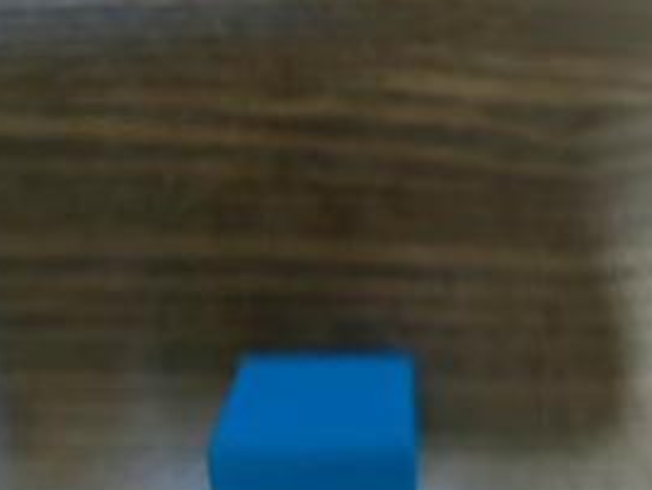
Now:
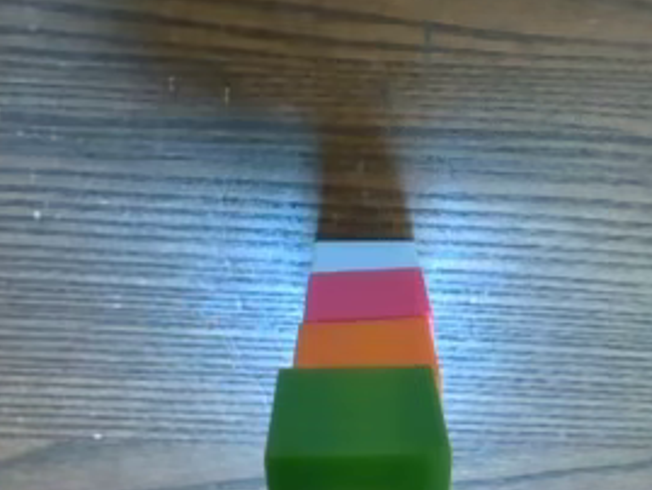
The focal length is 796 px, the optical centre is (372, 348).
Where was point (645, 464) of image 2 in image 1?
out of view
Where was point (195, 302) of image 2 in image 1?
out of view
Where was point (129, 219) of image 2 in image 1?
out of view
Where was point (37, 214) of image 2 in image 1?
out of view
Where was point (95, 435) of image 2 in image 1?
out of view
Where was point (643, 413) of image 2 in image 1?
out of view
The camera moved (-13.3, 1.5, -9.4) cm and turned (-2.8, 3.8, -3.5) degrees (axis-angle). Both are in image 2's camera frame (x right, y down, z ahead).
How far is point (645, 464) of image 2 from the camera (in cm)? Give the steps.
In image 1: out of view, so can't triangulate
Depth by eye ≈ 23.8 cm
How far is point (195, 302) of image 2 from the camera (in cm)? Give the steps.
In image 1: out of view, so can't triangulate
Depth by eye ≈ 21.1 cm
